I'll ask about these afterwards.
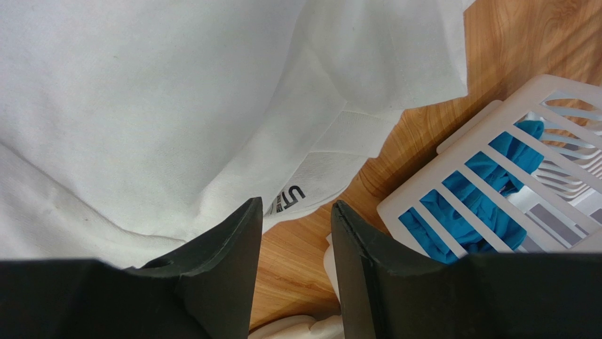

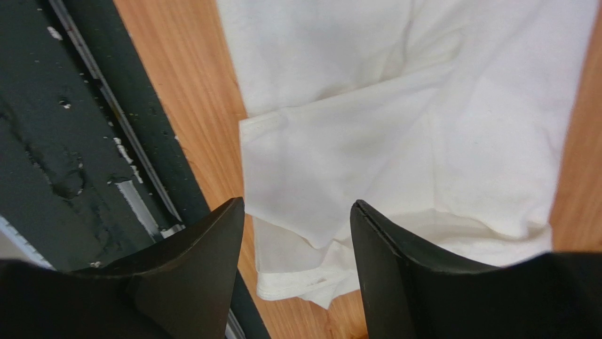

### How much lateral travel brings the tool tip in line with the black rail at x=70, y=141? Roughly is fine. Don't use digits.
left: sixteen centimetres

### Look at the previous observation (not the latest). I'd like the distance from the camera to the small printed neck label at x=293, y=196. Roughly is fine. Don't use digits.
nineteen centimetres

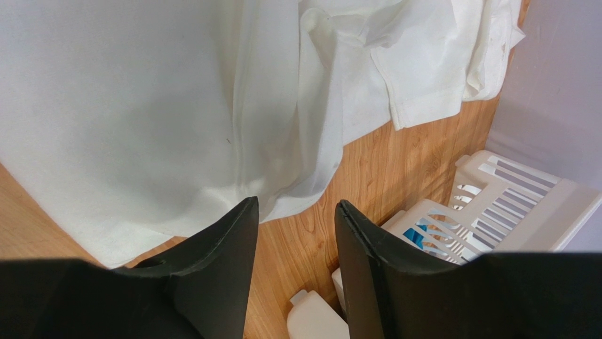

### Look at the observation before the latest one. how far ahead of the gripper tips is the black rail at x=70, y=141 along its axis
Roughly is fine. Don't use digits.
seven centimetres

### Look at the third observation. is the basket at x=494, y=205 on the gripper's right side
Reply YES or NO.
YES

